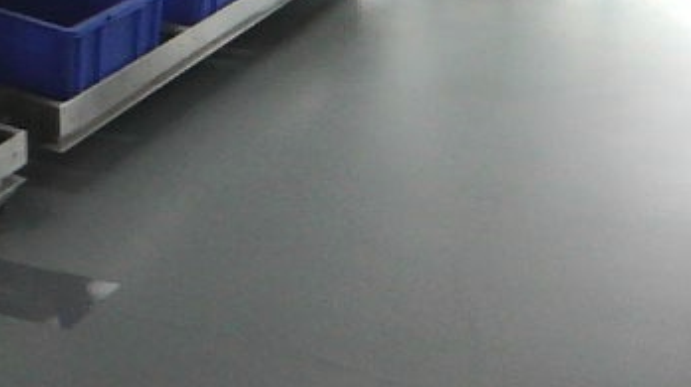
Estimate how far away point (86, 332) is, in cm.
162.2
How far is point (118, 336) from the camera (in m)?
1.640
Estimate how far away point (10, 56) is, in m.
2.033
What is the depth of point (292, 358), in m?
1.565
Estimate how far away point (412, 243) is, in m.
1.886
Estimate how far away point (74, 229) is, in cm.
195.6
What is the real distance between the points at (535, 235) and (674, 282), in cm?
30.4
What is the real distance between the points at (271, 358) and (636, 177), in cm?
89.6
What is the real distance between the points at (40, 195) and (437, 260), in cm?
93.3
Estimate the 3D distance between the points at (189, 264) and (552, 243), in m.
0.678
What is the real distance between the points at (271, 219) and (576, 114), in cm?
84.8
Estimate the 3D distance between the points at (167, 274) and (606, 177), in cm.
90.6
